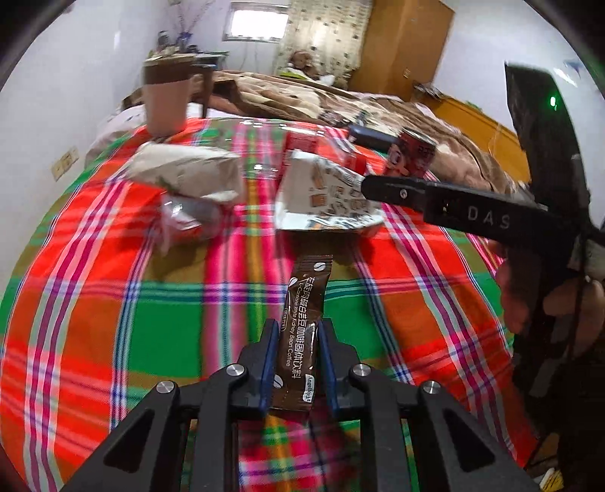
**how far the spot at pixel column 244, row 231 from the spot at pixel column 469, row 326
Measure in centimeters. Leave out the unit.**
20.4

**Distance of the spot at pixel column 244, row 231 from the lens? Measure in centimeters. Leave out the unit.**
17.4

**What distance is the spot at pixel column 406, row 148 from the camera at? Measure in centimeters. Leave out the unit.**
21.4

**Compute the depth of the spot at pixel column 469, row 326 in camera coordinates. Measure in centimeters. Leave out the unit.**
15.6

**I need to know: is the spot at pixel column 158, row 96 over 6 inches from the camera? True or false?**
true

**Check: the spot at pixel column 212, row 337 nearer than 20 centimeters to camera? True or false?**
true

